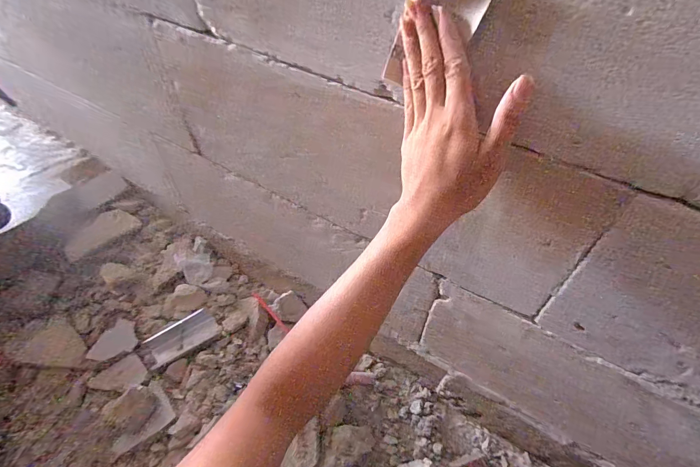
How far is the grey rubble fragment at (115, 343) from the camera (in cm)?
72.2
